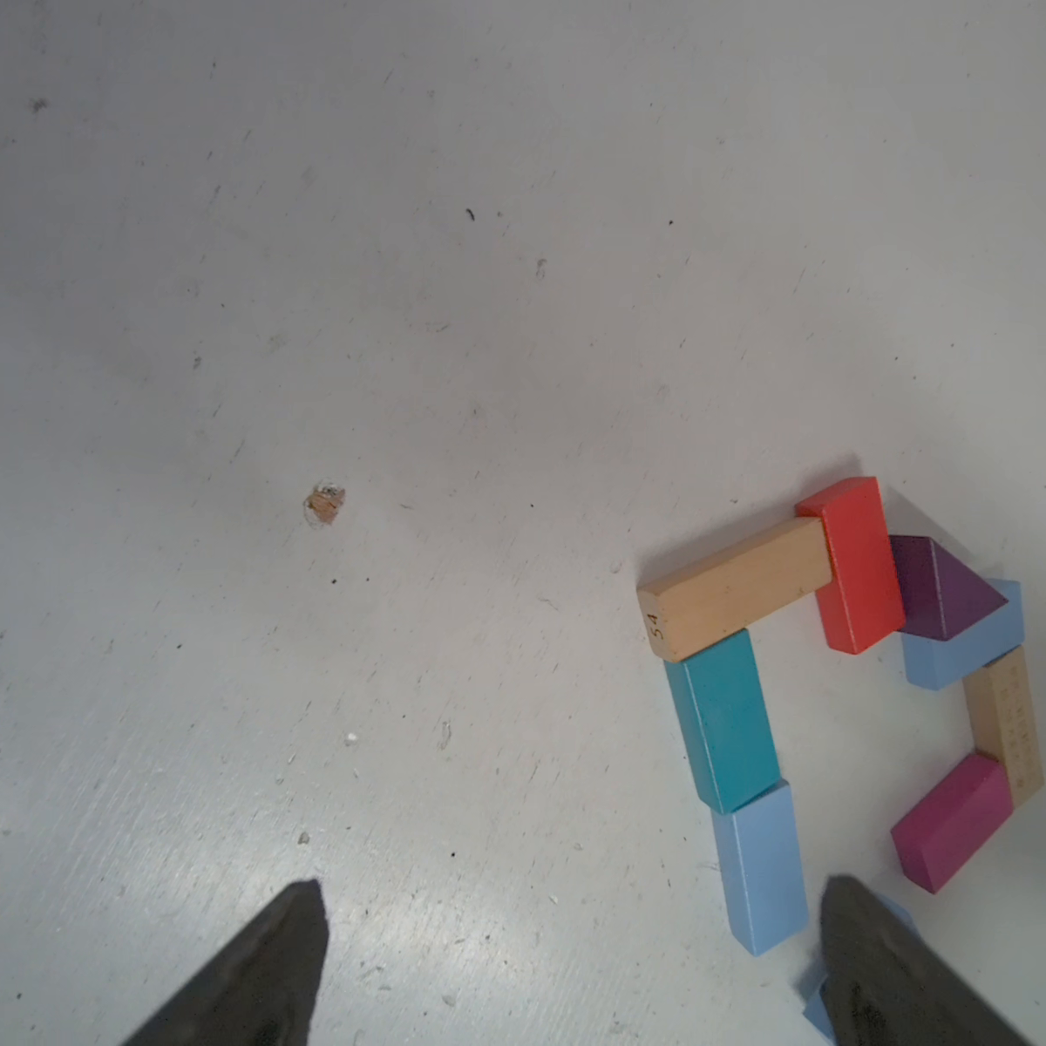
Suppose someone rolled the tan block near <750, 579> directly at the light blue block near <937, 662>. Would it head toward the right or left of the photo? right
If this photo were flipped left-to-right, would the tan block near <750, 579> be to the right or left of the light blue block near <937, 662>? right
